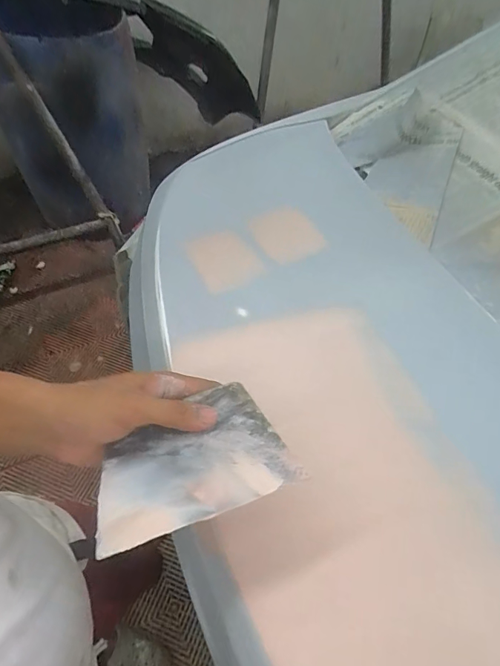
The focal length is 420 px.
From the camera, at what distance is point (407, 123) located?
61.8 centimetres

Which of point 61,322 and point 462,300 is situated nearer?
point 462,300

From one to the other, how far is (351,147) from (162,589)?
1.214m

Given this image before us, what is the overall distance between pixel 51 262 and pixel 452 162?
1.784m

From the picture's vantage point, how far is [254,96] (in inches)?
73.49

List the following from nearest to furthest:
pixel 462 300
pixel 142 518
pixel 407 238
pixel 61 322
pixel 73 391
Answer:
pixel 142 518 < pixel 73 391 < pixel 462 300 < pixel 407 238 < pixel 61 322

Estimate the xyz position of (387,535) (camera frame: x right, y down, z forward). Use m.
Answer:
(0.112, 0.165, 0.340)

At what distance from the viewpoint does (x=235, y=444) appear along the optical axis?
12.44 inches

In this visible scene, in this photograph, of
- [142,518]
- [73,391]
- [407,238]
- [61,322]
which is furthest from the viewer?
[61,322]

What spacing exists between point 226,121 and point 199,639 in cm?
212.9

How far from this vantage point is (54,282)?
6.108 feet

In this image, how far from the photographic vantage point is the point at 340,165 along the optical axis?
66.2 centimetres

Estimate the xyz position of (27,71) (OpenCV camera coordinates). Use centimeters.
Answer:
(-73.4, -86.2, 136.9)

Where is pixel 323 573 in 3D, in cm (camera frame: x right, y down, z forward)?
(5.7, 19.0, 32.8)

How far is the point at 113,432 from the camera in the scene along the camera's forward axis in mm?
305

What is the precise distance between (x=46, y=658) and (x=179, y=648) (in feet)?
3.334

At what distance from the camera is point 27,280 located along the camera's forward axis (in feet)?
5.999

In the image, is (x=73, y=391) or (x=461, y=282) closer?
(x=73, y=391)

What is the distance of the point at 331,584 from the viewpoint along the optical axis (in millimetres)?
326

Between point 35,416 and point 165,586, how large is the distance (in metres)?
1.083

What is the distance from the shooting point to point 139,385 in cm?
32.6

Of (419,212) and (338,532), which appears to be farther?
(419,212)

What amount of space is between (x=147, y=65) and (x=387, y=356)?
6.736ft
